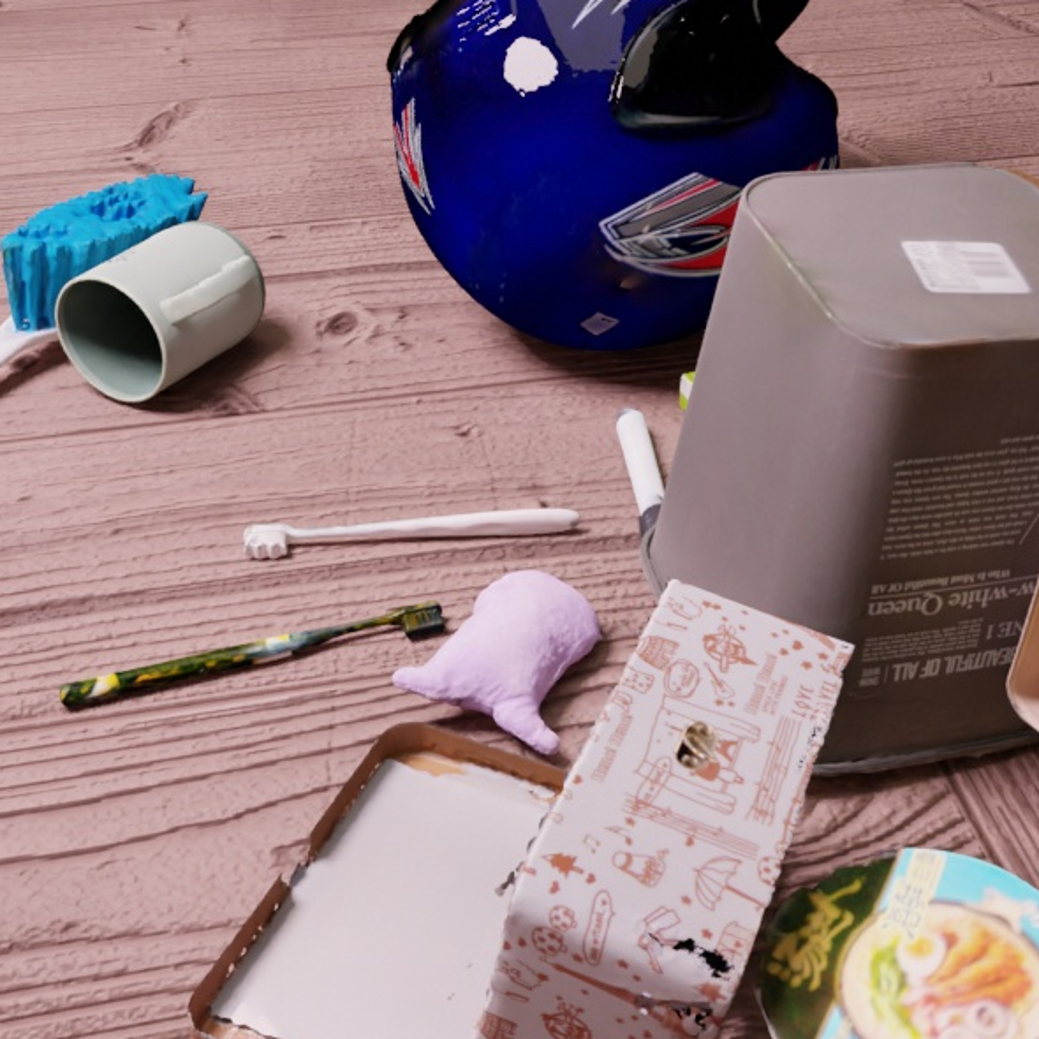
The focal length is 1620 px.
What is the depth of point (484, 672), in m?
0.756
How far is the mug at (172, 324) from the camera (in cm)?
98.1
